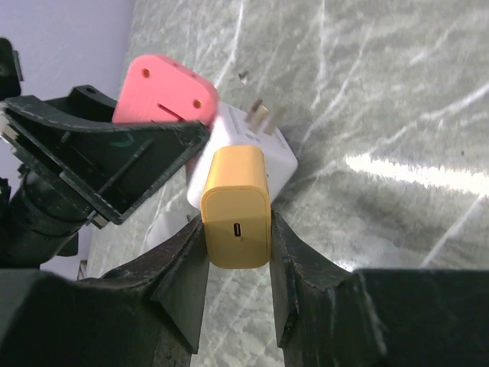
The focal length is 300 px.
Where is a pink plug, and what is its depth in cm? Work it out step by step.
Pixel: (162, 91)
Opposite edges: (122, 89), (216, 90)
Size in the image = √((216 - 122)² + (90 - 89)²) = 94 px
Actual size ≈ 6.0 cm
Depth = focal length · actual size / size in the image = 300 · 6.0 / 94 = 19.1 cm
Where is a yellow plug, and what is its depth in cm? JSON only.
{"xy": [234, 202], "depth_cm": 11.7}
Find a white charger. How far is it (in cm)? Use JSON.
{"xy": [234, 126], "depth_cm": 18.6}
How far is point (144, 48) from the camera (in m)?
0.554
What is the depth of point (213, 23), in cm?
34.6
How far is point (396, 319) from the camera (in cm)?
3.1
